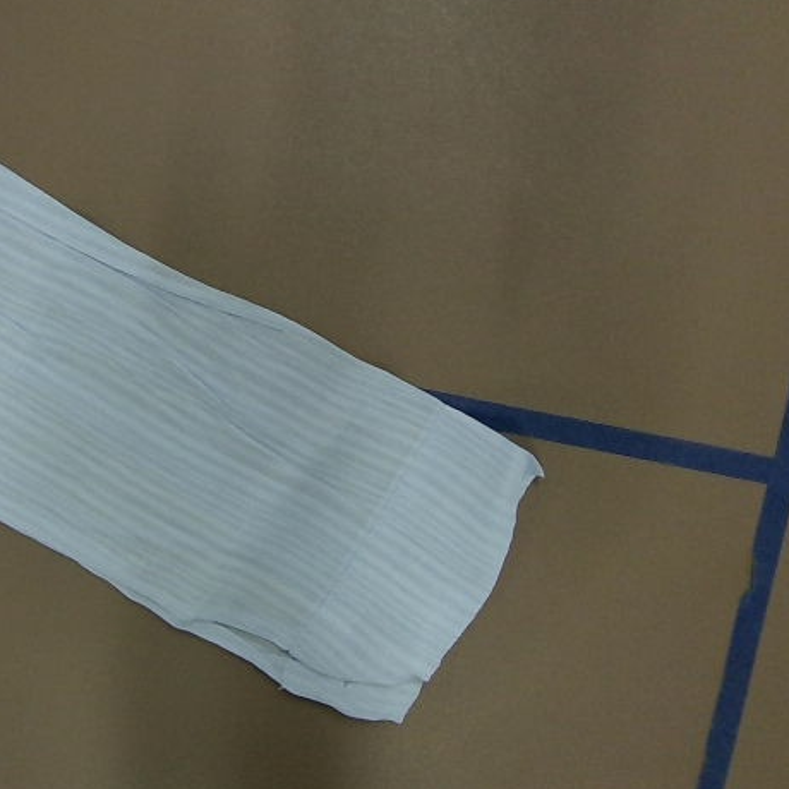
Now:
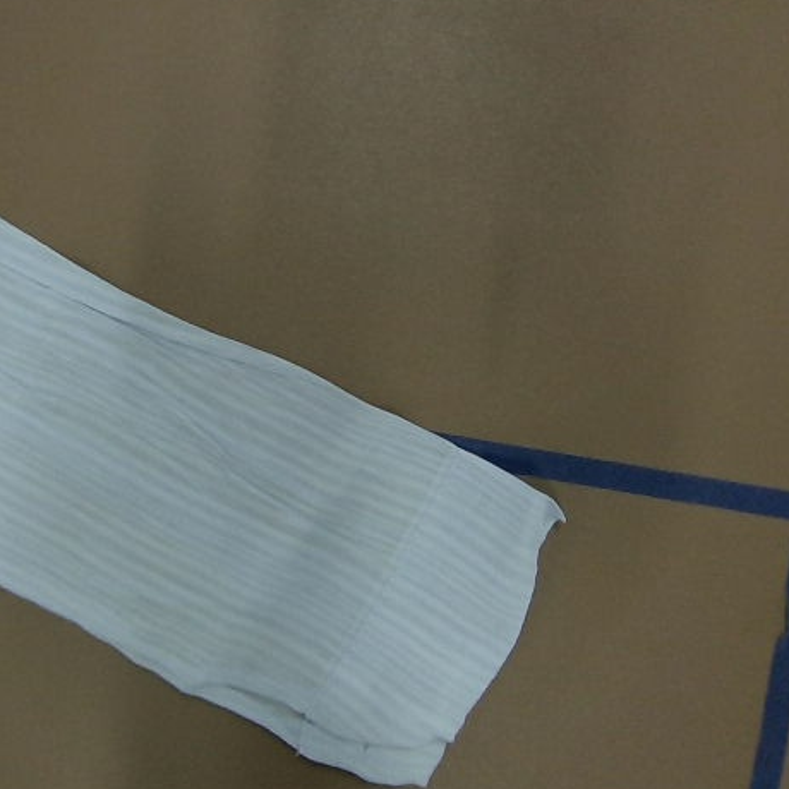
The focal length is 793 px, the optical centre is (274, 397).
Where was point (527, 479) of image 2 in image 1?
[510, 436]
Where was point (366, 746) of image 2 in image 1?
[346, 684]
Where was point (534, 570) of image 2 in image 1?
[512, 522]
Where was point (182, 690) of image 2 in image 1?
[173, 625]
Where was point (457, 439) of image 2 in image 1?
[444, 396]
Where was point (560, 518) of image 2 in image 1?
[539, 474]
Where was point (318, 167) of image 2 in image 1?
[318, 128]
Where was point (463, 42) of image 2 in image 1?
[464, 9]
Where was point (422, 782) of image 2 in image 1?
[398, 719]
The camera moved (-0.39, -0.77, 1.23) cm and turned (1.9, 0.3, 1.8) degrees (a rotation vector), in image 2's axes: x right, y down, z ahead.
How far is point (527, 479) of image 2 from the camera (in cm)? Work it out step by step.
Same point in image 1: (510, 436)
Lens distortion: small
With the camera's turn undone = (510, 436) rotated by (-1.9, -0.3, -1.8) degrees = (507, 455)
Disparity in y = 455 - 479 = -24 px
Pixels from centre = 455 - 397 = 58 px
Depth = (focal length · move down - pixels from centre · move ahead) / disparity = (793 · (-0.77) - 58 · 1.23) / (-24) = (-610.61 - 71.34) / (-24) = -681.95 / (-24) = 28.4 cm
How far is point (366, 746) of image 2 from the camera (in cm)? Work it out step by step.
Same point in image 1: (346, 684)
Lens distortion: small
With the camera's turn undone = (346, 684) rotated by (-1.9, -0.3, -1.8) degrees = (352, 712)
Disparity in y = 712 - 746 = -34 px
Pixels from centre = 712 - 397 = 315 px
Depth = (focal length · move down - pixels from centre · move ahead) / disparity = (793 · (-0.77) - 315 · 1.23) / (-34) = (-610.61 - 387.45) / (-34) = -998.06 / (-34) = 29.4 cm
